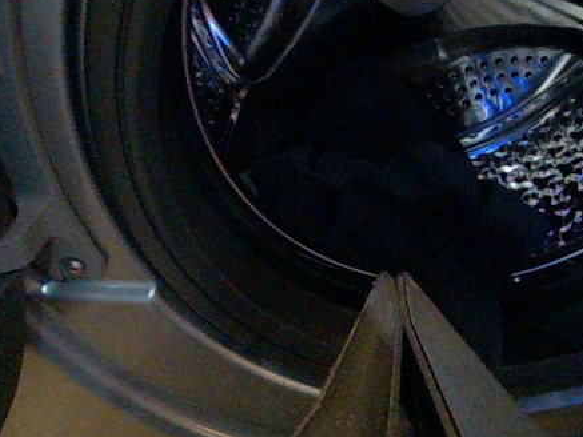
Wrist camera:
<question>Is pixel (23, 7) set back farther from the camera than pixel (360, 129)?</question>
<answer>no</answer>
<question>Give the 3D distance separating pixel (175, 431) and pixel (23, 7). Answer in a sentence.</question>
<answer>The real-world distance between pixel (175, 431) and pixel (23, 7) is approximately 23.9 centimetres.</answer>
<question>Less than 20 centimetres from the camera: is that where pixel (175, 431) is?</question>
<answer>no</answer>
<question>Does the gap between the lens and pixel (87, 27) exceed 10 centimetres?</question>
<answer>yes</answer>
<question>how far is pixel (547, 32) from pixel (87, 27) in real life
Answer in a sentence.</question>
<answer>Measured point to point, pixel (87, 27) and pixel (547, 32) are 59.7 centimetres apart.</answer>
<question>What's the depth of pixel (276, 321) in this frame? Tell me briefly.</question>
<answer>Judging by eye, pixel (276, 321) is 28.8 centimetres from the camera.</answer>
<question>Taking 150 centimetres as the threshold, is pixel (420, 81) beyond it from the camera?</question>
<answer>no</answer>
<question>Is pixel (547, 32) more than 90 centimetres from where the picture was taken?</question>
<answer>no</answer>
